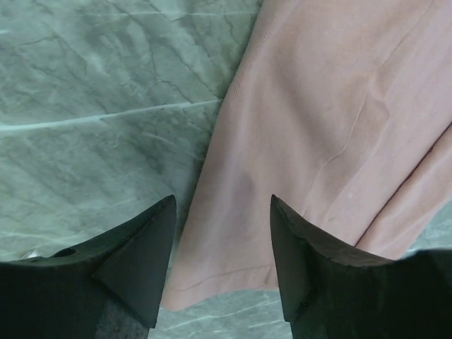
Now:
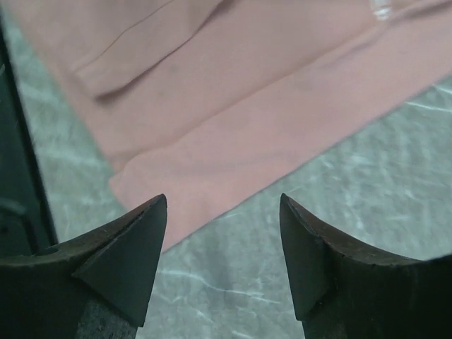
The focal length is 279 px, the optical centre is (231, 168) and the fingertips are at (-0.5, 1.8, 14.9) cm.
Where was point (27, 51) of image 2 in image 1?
out of view
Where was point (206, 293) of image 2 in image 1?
[218, 320]
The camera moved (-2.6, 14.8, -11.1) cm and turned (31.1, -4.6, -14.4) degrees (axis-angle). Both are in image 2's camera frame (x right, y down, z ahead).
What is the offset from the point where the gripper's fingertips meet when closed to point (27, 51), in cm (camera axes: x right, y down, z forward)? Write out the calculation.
In image 1: out of view, so can't triangulate
Depth ≈ 22.3 cm
Right of the camera ≈ -16.5 cm
Down from the camera ≈ -9.5 cm
From the fingertips = (right, down, depth) − fingertips = (-16.5, -9.5, 22.3) − (-0.5, 1.8, 14.9) = (-16.0, -11.3, 7.4) cm
Between the fingers? no
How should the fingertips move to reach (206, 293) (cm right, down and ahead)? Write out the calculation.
In image 1: (218, 320)
Lens distortion: small
Corrected for the turn = (218, 320) rotated by (-31.1, 4.6, 14.4) degrees = (147, 624)
Disparity in y = 624 − 293 = 331 px
Pixels from centre = 624 − 168 = 456 px
Depth = (focal length × move down − pixels from centre × move ahead) / disparity = (279 × 14.8 − 456 × (-11.1)) / 331 = (4129.2 − (-5061.6)) / 331 = 9190.8 / 331 = 27.8 cm
Right of the camera = (x − centre x) × depth / focal length = (206 − 231) × 27.8 / 279 = -2.5 cm
Down from the camera = (y − centre y) × depth / focal length = (293 − 168) × 27.8 / 279 = 12.5 cm
From the fingertips = (right, down, depth) − fingertips = (-2.5, 12.5, 27.8) − (-0.5, 1.8, 14.9) = (-2.0, 10.7, 12.9) cm
Between the fingers? no
